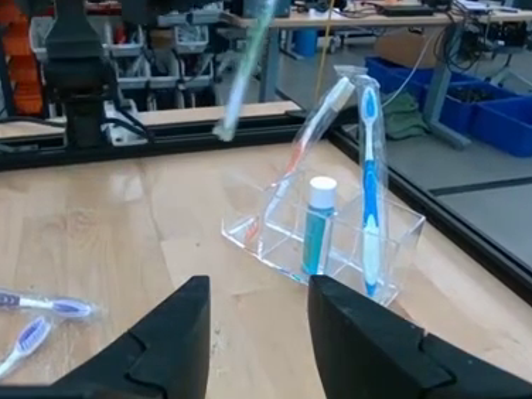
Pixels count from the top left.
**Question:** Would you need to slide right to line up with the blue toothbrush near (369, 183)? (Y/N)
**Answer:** Y

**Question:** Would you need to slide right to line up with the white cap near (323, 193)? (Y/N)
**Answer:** Y

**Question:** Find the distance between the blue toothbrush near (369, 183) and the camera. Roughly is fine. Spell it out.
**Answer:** forty centimetres

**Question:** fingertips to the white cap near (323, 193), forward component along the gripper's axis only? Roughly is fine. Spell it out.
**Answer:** twenty-seven centimetres

